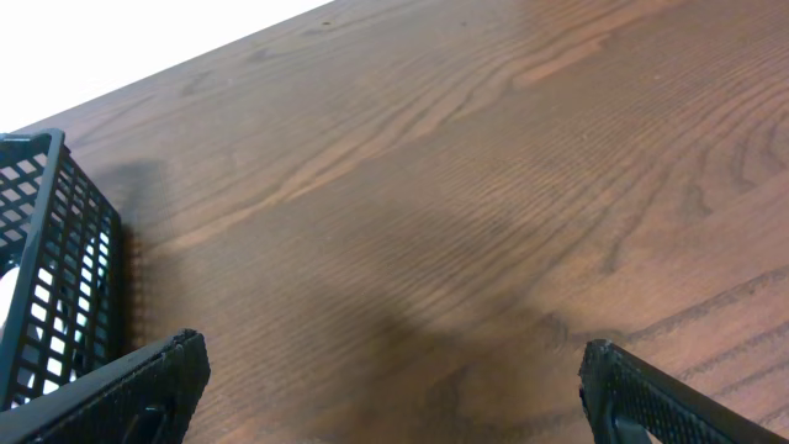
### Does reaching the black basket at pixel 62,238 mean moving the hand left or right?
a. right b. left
b. left

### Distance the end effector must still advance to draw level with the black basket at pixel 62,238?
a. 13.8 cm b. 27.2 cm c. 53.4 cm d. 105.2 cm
a. 13.8 cm

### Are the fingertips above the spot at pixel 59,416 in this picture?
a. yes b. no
a. yes

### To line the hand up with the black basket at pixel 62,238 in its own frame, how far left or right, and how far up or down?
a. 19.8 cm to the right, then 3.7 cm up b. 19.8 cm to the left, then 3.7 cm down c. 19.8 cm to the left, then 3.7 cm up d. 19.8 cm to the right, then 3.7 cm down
b. 19.8 cm to the left, then 3.7 cm down

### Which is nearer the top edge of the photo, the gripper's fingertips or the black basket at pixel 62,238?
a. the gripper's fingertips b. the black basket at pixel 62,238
b. the black basket at pixel 62,238

